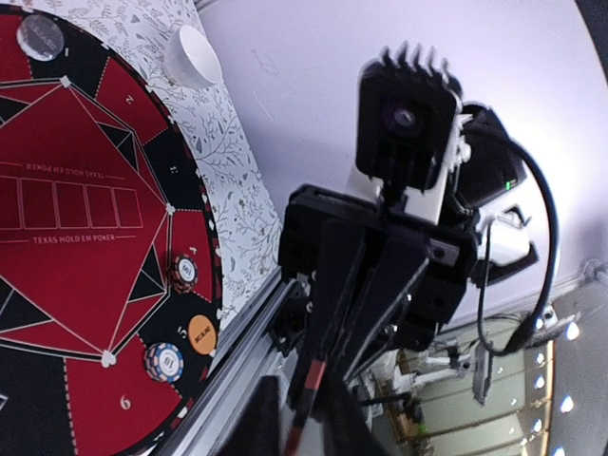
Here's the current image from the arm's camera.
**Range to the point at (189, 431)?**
About 28.6 cm.

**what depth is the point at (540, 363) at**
About 334.2 cm.

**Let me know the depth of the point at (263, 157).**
About 77.3 cm.

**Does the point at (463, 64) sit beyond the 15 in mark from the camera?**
Yes.

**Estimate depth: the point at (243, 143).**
About 68.0 cm.

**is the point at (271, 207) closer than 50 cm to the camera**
No.

